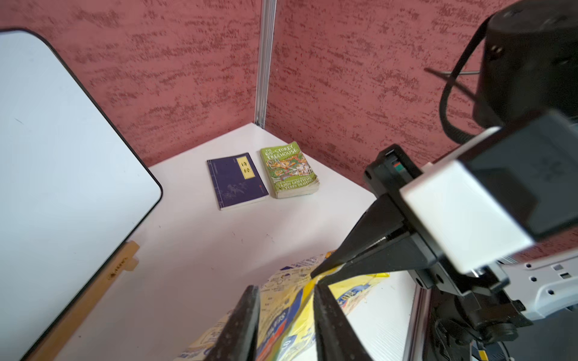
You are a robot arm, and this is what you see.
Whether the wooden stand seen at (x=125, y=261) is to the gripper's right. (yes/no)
No.
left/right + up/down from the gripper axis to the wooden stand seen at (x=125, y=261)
10.6 inches to the left, 7.1 inches down.
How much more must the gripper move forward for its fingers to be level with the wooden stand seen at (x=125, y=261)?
7.2 inches.
